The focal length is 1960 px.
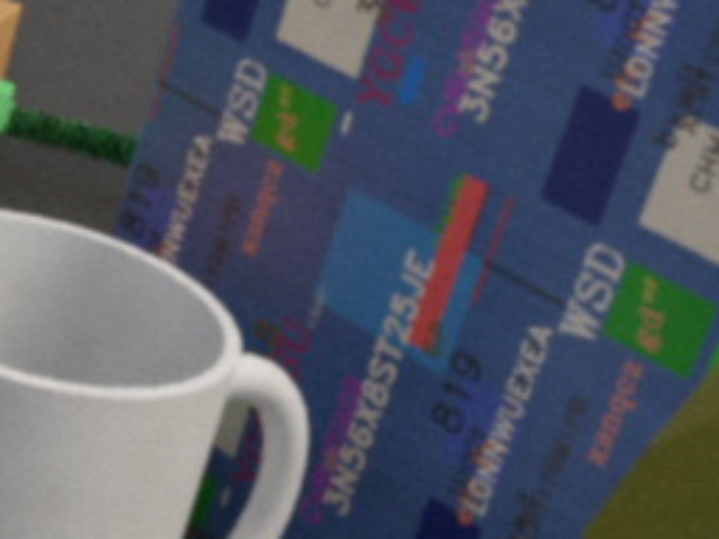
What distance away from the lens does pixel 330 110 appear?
499 mm

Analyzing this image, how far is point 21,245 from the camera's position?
429mm

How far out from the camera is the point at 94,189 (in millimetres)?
758

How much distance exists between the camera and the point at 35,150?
30.64 inches

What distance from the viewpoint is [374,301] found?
498mm

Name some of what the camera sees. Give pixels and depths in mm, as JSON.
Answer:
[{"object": "box", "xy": [473, 169], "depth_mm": 477}, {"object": "bolt", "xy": [43, 130], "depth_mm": 761}]

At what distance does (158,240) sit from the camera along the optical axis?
539 mm
